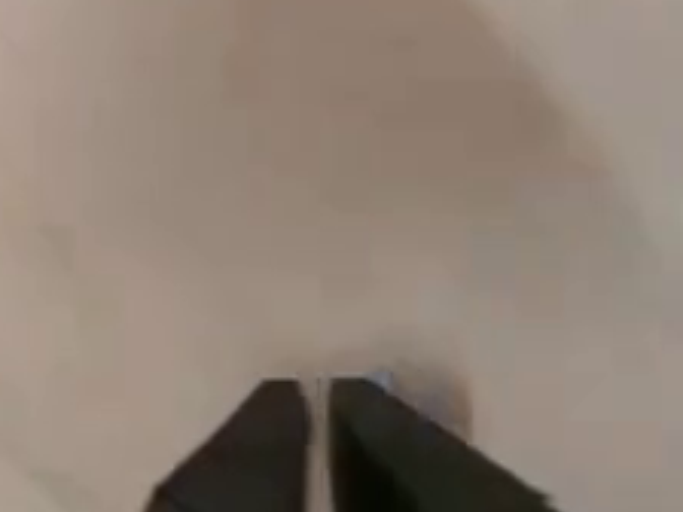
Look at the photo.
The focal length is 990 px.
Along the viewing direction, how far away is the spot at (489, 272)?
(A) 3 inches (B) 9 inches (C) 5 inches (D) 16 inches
C

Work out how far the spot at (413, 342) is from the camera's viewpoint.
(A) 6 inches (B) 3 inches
A

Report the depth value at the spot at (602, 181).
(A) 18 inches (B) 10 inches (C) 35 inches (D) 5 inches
D

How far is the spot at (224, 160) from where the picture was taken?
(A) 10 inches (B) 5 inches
B

